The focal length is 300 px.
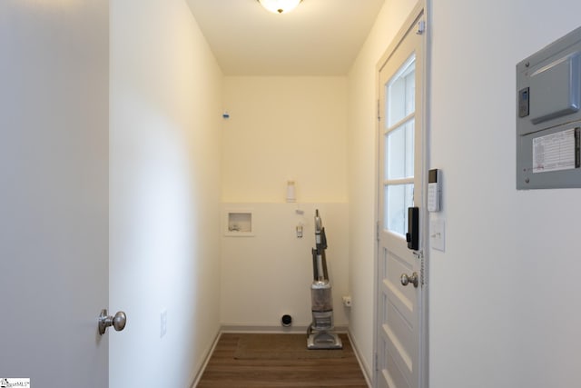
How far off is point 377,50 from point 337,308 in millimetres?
2432

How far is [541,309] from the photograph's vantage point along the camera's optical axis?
708mm

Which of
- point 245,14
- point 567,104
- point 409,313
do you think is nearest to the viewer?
point 567,104

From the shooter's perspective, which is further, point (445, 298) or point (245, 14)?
point (245, 14)

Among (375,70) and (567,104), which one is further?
(375,70)

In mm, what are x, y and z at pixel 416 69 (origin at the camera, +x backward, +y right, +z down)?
(-1401, 585, -578)

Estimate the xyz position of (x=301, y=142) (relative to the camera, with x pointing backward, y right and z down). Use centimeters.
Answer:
(-328, 12, -56)

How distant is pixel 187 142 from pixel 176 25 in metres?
0.71

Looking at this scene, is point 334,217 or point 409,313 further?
point 334,217

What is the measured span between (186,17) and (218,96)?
41.9 inches

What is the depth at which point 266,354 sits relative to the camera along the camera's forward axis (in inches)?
106

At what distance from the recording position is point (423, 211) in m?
1.31

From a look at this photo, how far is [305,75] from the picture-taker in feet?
10.6

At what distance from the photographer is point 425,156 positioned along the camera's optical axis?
1.31m

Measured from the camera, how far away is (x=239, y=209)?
316 centimetres

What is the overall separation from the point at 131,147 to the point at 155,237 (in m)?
0.51

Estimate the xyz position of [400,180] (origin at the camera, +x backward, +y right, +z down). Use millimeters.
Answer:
(-1668, 610, -75)

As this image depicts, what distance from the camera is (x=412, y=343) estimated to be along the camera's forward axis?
1.43 metres

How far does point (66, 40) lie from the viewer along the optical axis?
71 cm

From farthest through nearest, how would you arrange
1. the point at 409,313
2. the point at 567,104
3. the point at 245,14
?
the point at 245,14 → the point at 409,313 → the point at 567,104

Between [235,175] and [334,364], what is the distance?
204 centimetres

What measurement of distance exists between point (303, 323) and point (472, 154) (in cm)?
265

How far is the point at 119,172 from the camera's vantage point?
1.20 m
